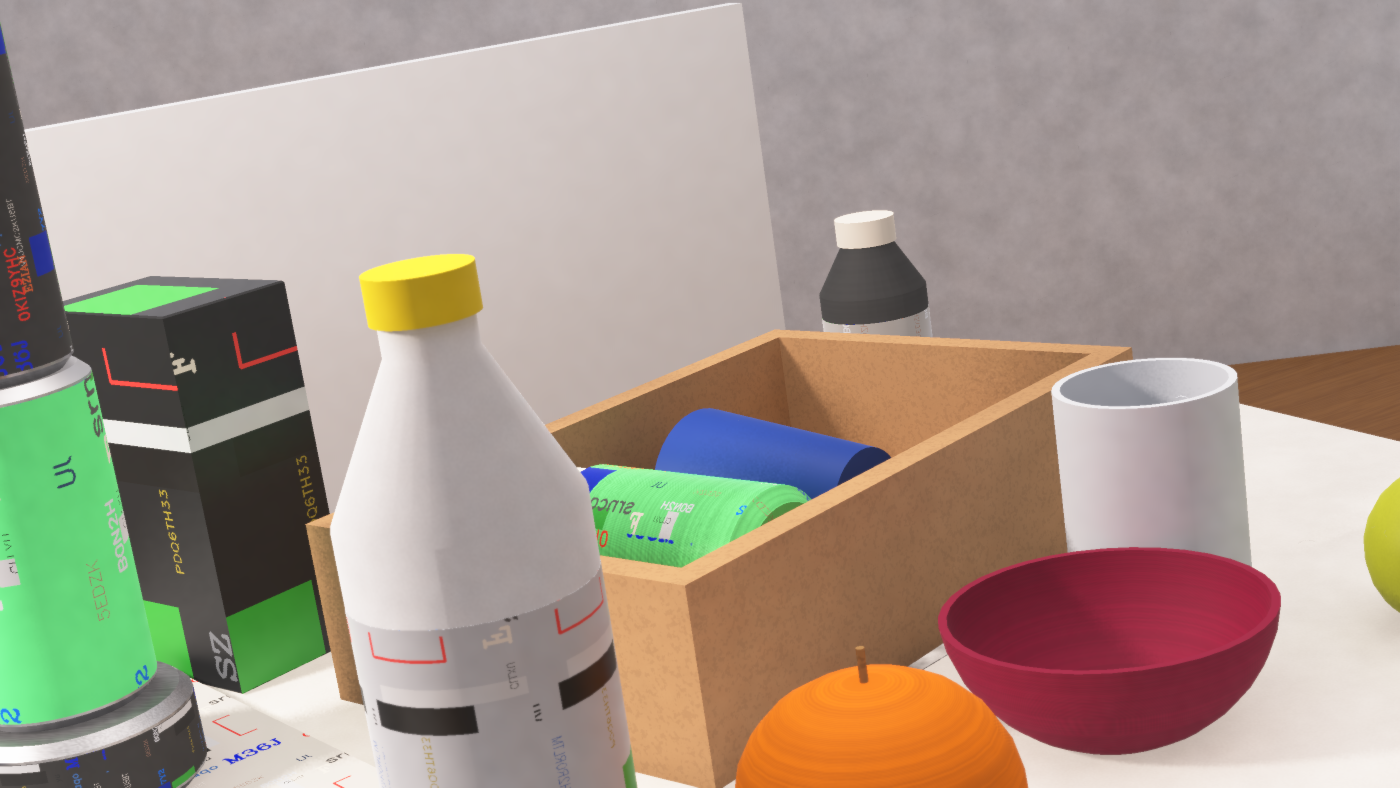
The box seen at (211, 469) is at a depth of 828 mm.
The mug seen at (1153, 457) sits 734 mm from the camera.
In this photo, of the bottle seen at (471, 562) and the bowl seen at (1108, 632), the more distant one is the bowl.
